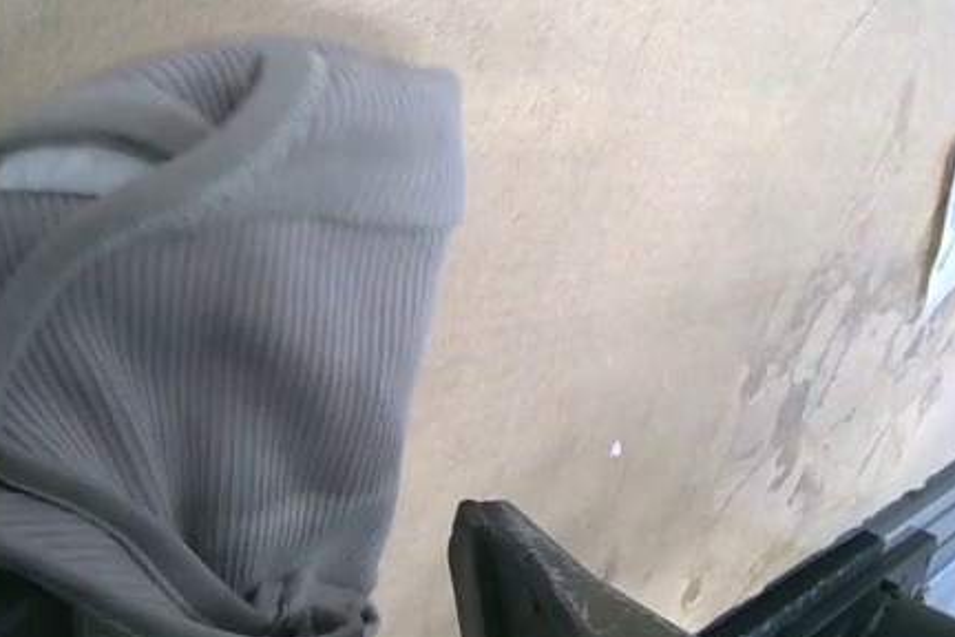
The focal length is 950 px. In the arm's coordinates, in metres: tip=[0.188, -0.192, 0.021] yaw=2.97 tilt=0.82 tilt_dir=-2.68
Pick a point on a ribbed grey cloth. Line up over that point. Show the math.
Ribbed grey cloth: pixel (138, 295)
Where the gripper would land: (306, 521)
Gap right in the image ≈ -0.026 m
Gap up in the image ≈ 0.043 m
Image right, in the arm's axes = (cos(yaw), sin(yaw)) = (cos(2.97), sin(2.97)) = (-0.985, 0.171)
Image up, in the arm's axes = (-sin(yaw), cos(yaw)) = (-0.171, -0.985)
Move = gap right × image right + gap up × image up = -0.026 × (-0.985, 0.171) + 0.043 × (-0.171, -0.985) = (0.018, -0.047) m
New position = tip + move = (0.188, -0.192) + (0.018, -0.047) = (0.206, -0.239) m
Length of the move = √(0.018² + (-0.047)²) = 0.050 m
Lined up before the move (within 0.02 m)? 0.050 ≥ 0.02, so no
